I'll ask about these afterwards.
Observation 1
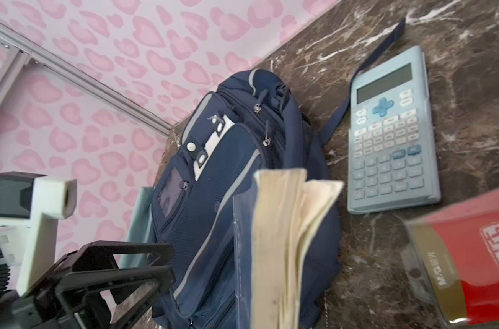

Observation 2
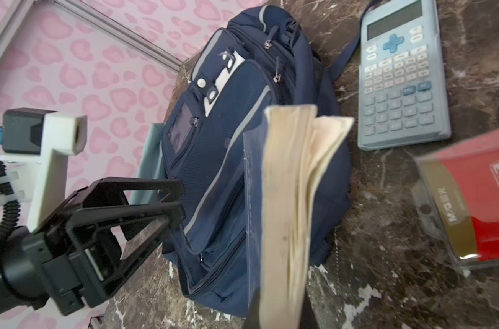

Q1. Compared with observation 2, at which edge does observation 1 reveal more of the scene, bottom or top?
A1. top

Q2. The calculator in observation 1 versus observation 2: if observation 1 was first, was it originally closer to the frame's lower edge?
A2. yes

